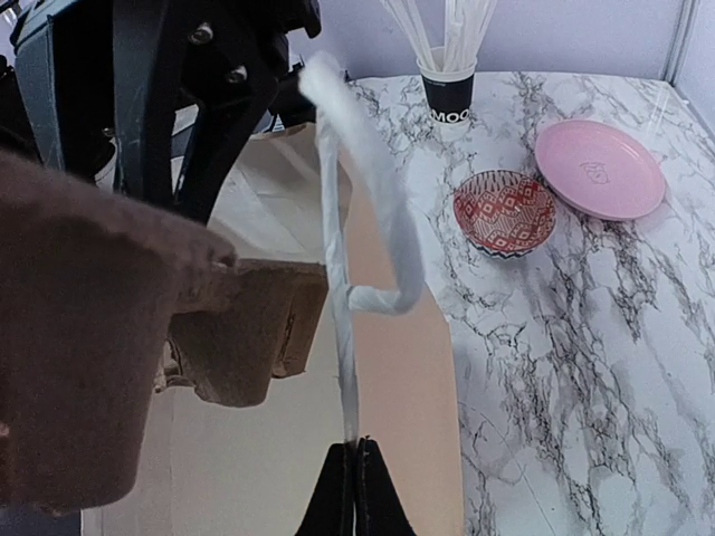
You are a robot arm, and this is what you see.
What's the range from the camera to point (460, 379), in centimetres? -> 36.2
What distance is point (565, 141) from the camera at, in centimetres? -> 49.4
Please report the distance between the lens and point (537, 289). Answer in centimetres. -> 39.4
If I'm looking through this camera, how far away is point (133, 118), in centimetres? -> 6.9
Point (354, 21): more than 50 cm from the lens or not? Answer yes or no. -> yes
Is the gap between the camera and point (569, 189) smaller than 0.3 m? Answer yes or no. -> no
